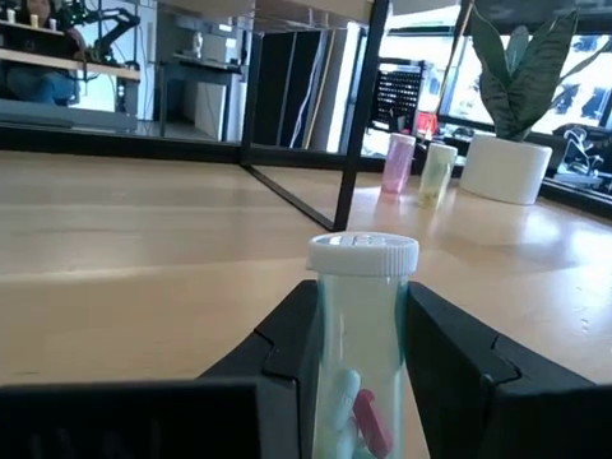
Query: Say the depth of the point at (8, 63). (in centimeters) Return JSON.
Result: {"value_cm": 311.7}
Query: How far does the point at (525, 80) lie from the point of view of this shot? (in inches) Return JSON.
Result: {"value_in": 18.8}
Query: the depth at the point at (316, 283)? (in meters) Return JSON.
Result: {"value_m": 0.104}
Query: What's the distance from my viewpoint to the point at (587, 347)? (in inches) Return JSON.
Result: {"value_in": 7.7}
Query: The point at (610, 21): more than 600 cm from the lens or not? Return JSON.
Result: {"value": false}
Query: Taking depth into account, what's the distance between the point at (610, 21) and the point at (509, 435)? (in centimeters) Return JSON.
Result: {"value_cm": 379.5}
